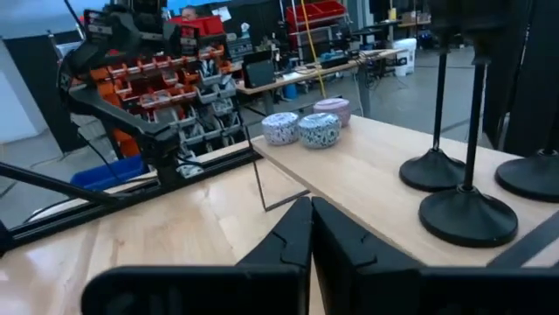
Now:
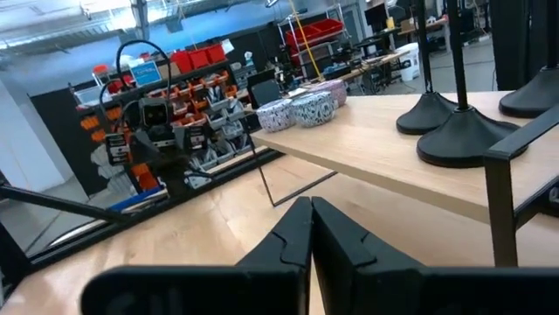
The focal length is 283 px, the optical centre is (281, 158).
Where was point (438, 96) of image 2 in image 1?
[443, 157]
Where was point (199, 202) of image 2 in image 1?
[190, 193]
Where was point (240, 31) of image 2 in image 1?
[240, 1]
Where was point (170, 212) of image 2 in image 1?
[160, 199]
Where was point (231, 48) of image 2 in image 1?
[228, 17]
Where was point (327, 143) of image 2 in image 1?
[329, 174]
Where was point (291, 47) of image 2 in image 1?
[290, 25]
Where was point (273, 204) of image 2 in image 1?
[265, 208]
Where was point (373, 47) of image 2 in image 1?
[372, 37]
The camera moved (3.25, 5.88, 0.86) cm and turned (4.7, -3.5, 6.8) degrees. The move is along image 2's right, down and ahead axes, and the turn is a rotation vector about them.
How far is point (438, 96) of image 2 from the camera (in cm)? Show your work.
Match in image 1: (443, 157)
Lens distortion: small
Corrected for the turn = (443, 157) rotated by (-4.7, 3.5, -6.8) degrees = (467, 160)
Disparity in y = 160 - 96 = 64 px
Pixels from centre = 160 - 158 = 2 px
Depth = (focal length × move down - pixels from centre × move ahead) / disparity = (283 × 5.88 - 2 × 0.86) / 64 = (1664.04 - 1.72) / 64 = 1662.32 / 64 = 26.0 cm
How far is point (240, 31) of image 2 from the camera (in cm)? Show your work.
Match in image 1: (240, 1)
Lens distortion: small
Corrected for the turn = (240, 1) rotated by (-4.7, 3.5, -6.8) degrees = (243, 36)
Disparity in y = 36 - 31 = 5 px, too small to triangulate
Depth ≈ 500.1 cm
